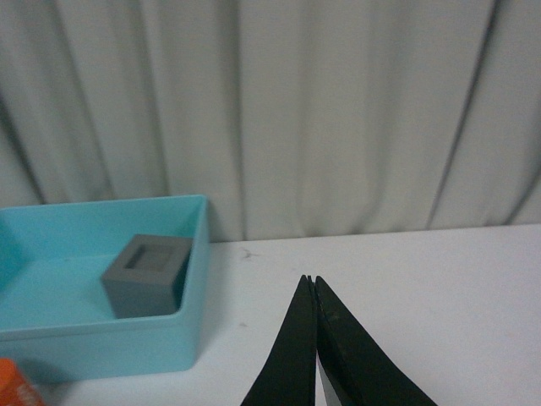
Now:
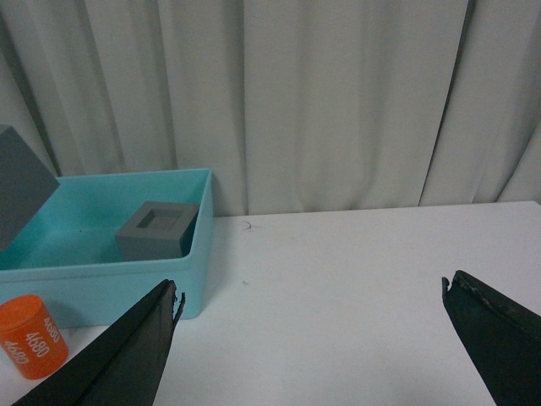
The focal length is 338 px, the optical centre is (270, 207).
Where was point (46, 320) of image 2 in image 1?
[21, 387]
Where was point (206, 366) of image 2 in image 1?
out of view
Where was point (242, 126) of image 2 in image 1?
[238, 149]
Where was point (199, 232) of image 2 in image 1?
[192, 276]
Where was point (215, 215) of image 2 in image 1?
[210, 243]
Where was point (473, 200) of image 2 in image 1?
[485, 223]
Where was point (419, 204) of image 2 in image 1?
[429, 227]
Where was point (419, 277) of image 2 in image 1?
[432, 315]
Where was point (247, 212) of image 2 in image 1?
[244, 238]
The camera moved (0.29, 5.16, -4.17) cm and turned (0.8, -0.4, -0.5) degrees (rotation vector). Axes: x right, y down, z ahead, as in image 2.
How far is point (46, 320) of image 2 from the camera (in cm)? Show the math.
Match in image 1: (21, 387)
Lens distortion: small
Corrected for the turn = (21, 387) rotated by (-0.8, 0.4, 0.5) degrees = (21, 390)
Shift in y = 390 − 320 = 70 px
Pixels from centre = 390 − 207 = 183 px
Depth = (focal length × move down − pixels from centre × move ahead) ÷ shift = (338 × 5.16 − 183 × (-4.17)) ÷ 70 = (1744.08 − (-763.11)) ÷ 70 = 2507.19 ÷ 70 = 35.8 cm
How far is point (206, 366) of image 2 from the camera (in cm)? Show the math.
Match in image 1: out of view, so can't triangulate
Depth by eye ≈ 37.0 cm
